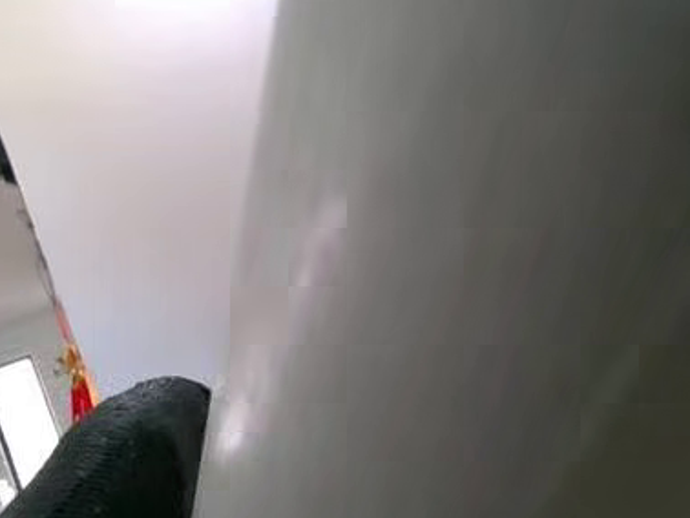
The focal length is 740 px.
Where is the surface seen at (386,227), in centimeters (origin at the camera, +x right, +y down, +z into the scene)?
(0.3, -0.2, 5.1)

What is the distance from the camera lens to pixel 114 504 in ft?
0.20

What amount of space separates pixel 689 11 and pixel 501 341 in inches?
0.89

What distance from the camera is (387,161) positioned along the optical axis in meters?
0.05

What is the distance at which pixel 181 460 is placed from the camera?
7.3cm

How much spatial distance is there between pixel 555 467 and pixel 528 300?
0.047 ft

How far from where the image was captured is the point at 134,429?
70 mm

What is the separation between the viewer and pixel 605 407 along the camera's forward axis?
0.05 meters

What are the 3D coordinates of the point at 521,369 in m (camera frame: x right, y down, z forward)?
(0.012, 0.008, 0.050)

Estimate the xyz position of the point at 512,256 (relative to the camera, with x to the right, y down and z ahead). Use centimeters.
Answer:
(1.1, 0.0, 4.7)

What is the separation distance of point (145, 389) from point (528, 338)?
48 millimetres

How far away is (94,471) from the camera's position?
63mm

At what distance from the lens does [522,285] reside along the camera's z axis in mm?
48

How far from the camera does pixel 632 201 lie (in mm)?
46

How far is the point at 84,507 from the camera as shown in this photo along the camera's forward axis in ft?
0.20
